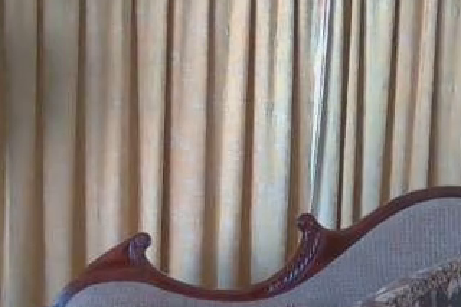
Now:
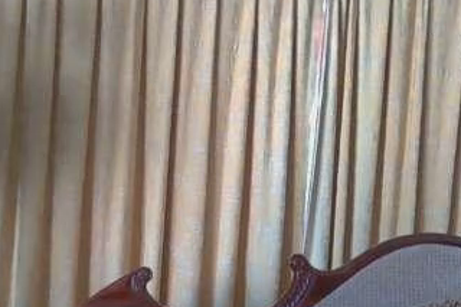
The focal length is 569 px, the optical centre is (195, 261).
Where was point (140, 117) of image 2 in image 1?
[132, 71]
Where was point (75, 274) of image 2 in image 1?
[71, 242]
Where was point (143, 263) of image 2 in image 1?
[141, 228]
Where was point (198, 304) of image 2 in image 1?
[201, 270]
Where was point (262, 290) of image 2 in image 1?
[269, 253]
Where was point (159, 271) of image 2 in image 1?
[158, 236]
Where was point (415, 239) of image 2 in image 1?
[431, 194]
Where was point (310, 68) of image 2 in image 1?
[314, 12]
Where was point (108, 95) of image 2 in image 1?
[97, 49]
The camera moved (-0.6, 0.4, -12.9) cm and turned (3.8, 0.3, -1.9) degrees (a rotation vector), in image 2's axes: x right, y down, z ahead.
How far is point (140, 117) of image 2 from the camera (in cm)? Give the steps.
Same point in image 1: (132, 71)
Lens distortion: small
With the camera's turn undone = (132, 71) rotated by (-3.8, -0.3, 1.9) degrees = (136, 110)
Parallax in y = 110 - 117 = -7 px, too small to triangulate
Depth ≈ 253.0 cm
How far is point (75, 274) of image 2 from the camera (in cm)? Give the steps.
Same point in image 1: (71, 242)
Lens distortion: small
With the camera's turn undone = (71, 242) rotated by (-3.8, -0.3, 1.9) degrees = (68, 276)
Parallax in x = 68 - 75 = -7 px, too small to triangulate
Depth ≈ 256.0 cm
